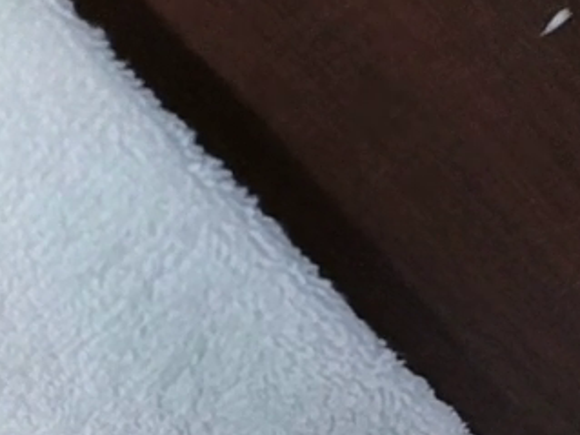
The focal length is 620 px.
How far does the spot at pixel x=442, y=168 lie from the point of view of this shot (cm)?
Around 8.4 centimeters.
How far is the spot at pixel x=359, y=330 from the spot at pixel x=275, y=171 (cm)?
Around 2.4 centimeters.
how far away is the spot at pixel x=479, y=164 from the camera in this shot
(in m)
Depth: 0.084 meters.
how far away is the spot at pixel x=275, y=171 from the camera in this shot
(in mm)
I'd estimate 80 millimeters.
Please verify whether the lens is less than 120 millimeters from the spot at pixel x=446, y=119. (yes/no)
Yes.
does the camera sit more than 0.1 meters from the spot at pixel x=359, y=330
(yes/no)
No.
